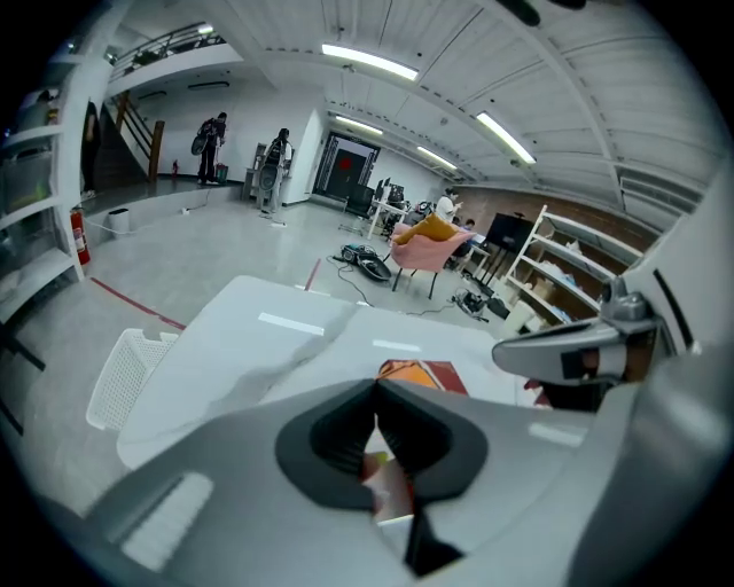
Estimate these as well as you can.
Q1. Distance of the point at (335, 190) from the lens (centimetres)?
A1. The depth is 518.7 centimetres.

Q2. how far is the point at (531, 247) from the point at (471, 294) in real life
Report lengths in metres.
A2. I get 1.983 metres.

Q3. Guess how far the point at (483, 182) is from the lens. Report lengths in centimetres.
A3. The camera is 411.5 centimetres from the point at (483, 182).

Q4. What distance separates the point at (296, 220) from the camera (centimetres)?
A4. Roughly 268.1 centimetres from the viewpoint.

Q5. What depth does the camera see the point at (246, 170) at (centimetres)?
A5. 280.6 centimetres.

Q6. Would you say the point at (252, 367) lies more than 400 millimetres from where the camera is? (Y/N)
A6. N

